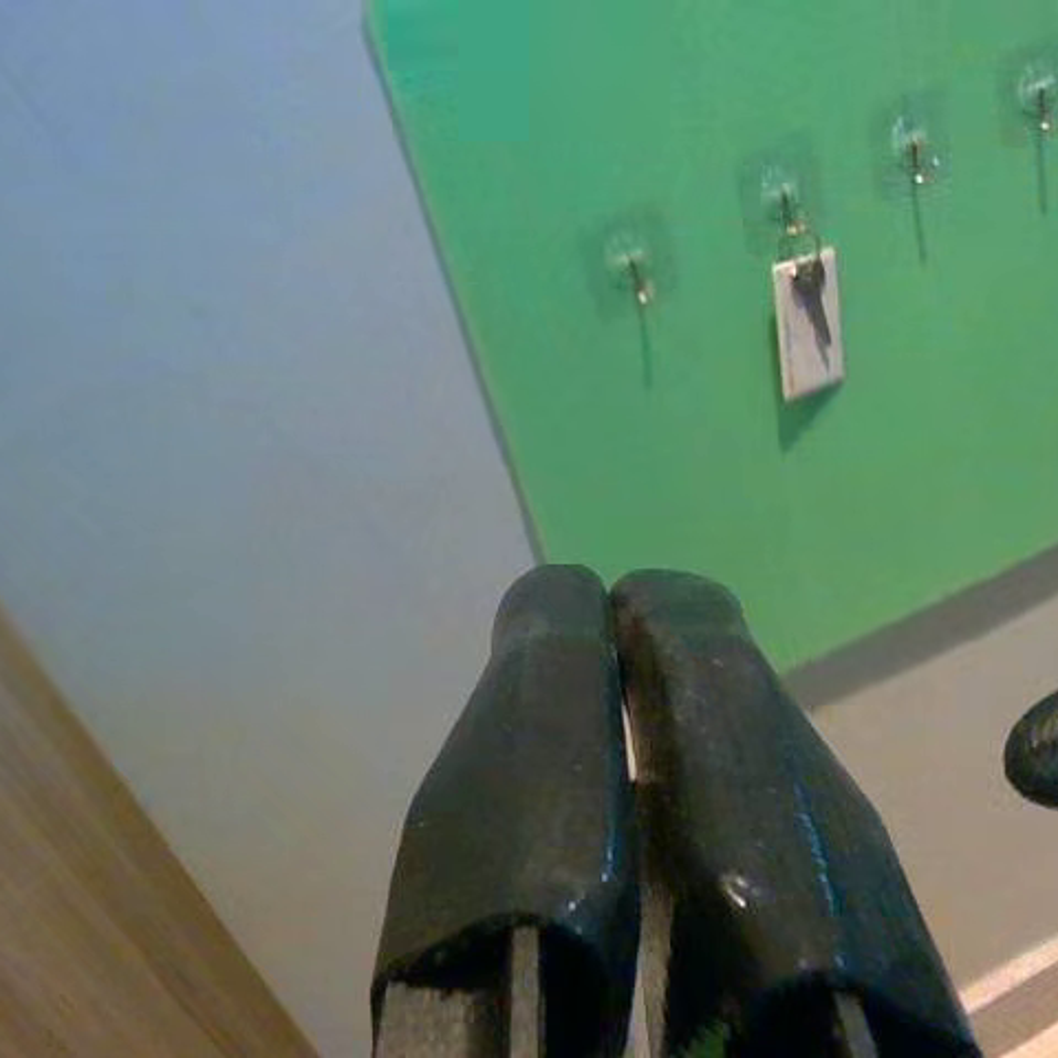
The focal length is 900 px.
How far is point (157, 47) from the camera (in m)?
0.392
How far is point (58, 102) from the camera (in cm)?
38.9
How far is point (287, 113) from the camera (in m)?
0.420
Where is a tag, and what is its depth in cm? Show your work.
Position in the image: (805, 281)
Endpoints: (803, 256), (814, 390)
Size in the image = sqrt((814 - 803)**2 + (390 - 256)**2) = 134 px
Physical size ~ 8.0 cm
Depth = focal length * physical size / size in the image = 900 * 8.0 / 134 = 53.7 cm
